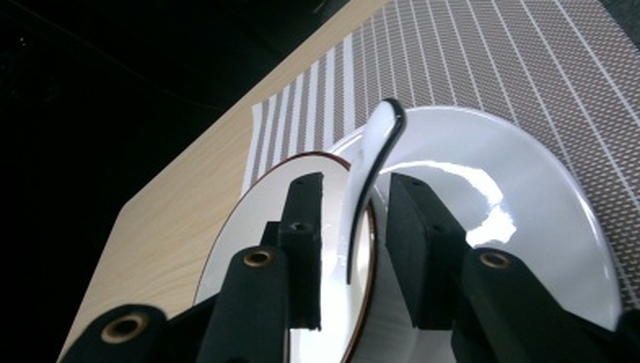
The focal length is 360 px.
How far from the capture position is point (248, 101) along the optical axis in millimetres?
462

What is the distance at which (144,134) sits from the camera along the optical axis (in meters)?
1.47

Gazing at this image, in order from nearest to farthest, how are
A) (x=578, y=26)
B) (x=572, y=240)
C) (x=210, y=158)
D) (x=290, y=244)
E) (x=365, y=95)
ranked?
(x=290, y=244), (x=572, y=240), (x=578, y=26), (x=365, y=95), (x=210, y=158)

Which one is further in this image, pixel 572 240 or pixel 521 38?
pixel 521 38

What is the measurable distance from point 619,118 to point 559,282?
0.240 feet

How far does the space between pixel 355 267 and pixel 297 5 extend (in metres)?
2.01

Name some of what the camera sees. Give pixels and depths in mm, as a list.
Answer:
- spoon (367, 179): 92 mm

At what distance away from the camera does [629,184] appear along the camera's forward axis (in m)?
0.13

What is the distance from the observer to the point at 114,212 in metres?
1.30

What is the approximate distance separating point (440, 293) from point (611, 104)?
130 millimetres

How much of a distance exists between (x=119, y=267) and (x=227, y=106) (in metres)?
1.17

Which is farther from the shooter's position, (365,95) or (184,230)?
(184,230)

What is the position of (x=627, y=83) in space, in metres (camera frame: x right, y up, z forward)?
(0.126, 0.040, 0.144)

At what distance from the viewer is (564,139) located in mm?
153

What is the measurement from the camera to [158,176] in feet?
2.09

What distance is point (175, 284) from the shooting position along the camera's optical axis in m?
0.38

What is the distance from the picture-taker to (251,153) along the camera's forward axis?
38.3cm

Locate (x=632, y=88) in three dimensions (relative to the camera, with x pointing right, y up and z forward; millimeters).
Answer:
(127, 38, 142)
